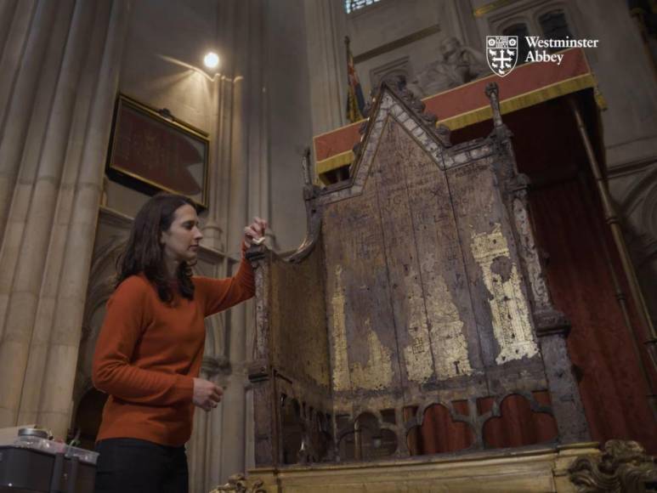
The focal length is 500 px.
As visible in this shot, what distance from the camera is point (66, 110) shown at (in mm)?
5477

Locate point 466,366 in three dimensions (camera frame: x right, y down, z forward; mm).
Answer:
(629, 550, 2299)

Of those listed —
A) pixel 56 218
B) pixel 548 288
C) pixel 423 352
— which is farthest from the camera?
pixel 56 218

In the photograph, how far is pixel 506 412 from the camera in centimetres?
391

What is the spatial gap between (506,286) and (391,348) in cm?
63

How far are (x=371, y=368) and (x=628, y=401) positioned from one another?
2.53 m

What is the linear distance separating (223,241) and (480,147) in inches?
194

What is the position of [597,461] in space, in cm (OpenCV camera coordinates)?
(81, 65, 152)

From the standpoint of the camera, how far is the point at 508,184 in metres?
2.22

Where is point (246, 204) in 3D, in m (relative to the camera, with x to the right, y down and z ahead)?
(-1.20, -0.62, 7.41)

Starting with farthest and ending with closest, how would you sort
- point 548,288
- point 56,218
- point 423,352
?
point 56,218 > point 423,352 > point 548,288

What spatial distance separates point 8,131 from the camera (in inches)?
198

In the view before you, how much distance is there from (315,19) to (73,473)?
8.97 m

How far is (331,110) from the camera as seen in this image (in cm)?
759

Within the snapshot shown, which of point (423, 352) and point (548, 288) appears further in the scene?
point (423, 352)

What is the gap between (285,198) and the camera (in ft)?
25.7

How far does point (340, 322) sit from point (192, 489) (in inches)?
158

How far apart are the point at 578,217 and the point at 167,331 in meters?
4.26

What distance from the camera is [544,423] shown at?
3740mm

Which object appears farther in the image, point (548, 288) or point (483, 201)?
point (483, 201)

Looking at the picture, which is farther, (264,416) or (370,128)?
(370,128)

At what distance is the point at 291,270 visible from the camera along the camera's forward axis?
8.18ft

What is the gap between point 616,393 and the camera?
12.8 feet
